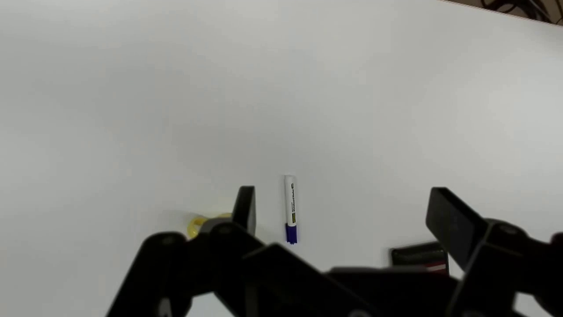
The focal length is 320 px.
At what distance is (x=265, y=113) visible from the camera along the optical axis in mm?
540

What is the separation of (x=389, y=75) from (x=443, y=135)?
14.7 cm

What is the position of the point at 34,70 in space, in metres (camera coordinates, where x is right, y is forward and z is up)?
(-0.387, 0.503, 0.140)

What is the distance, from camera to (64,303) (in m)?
0.619

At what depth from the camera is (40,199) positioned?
560mm

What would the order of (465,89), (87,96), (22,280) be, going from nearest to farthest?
(87,96), (465,89), (22,280)

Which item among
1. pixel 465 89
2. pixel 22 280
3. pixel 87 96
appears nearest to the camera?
pixel 87 96

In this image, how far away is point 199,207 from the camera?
57.9cm

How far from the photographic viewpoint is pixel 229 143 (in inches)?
21.67

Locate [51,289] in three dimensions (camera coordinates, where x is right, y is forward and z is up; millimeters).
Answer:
(-437, 609, -243)

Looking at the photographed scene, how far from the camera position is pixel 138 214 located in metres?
0.576

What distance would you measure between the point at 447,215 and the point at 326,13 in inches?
17.49

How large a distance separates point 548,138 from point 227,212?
0.595 meters

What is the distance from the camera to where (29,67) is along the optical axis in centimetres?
50.1

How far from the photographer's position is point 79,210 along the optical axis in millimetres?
569

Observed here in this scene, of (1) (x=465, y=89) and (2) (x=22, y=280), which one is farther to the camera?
(2) (x=22, y=280)

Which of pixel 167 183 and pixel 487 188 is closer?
pixel 167 183

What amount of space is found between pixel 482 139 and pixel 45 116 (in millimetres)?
742

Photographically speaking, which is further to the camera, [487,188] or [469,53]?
[487,188]

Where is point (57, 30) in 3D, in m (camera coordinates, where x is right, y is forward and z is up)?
(-0.342, 0.490, 0.197)

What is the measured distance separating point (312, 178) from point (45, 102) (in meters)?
0.455

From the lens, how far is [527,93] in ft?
1.835

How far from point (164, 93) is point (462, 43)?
0.493 m
